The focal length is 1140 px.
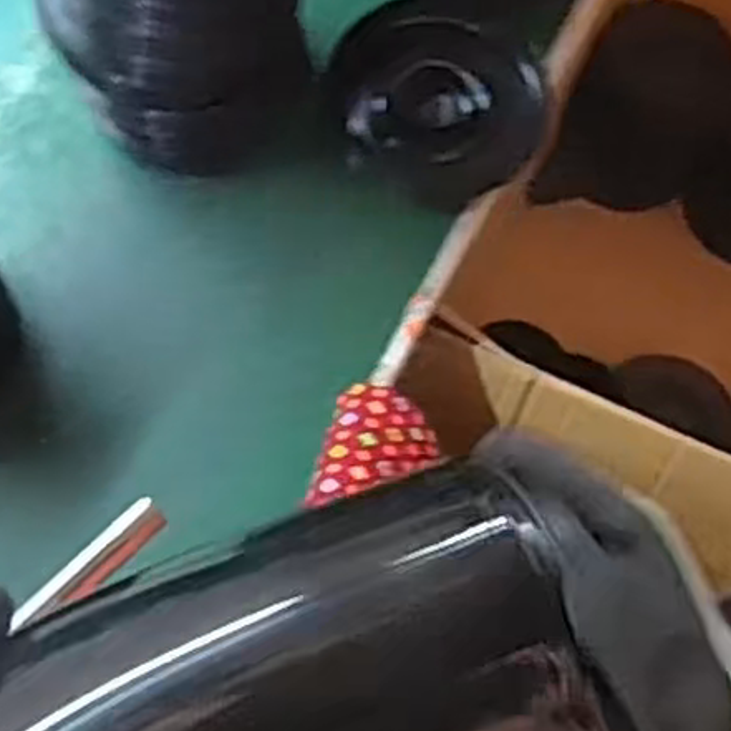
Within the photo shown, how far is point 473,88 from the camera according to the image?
25.82 inches

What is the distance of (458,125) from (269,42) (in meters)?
0.115

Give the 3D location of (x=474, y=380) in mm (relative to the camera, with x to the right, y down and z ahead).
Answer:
(61, 9, 643)

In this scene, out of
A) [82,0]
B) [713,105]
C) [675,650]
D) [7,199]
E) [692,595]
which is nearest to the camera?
[675,650]

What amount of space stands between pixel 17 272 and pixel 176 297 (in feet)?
0.287

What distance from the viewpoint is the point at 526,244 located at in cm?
102.8

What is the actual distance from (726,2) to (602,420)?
480 mm

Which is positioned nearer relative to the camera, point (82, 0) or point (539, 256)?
point (82, 0)

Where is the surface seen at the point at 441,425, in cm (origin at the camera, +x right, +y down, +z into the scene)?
(4.3, 3.4, 64.3)

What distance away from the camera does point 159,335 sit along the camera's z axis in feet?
1.961

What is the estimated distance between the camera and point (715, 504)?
62.7cm

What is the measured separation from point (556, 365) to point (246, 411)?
1.421 ft

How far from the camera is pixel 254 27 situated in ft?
2.091

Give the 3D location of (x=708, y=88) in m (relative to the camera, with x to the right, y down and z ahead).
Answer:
(0.294, -0.237, 1.001)

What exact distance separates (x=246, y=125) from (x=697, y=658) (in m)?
0.476

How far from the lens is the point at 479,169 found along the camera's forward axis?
65.3cm

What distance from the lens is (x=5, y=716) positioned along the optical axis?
282mm

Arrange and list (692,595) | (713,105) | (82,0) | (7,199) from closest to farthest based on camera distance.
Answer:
1. (692,595)
2. (82,0)
3. (7,199)
4. (713,105)

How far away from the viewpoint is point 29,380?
1.960 ft

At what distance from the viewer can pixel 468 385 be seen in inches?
25.33

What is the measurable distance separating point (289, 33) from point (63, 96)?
0.440 ft

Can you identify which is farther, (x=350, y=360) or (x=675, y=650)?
(x=350, y=360)

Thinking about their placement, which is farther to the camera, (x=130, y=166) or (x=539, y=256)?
(x=539, y=256)
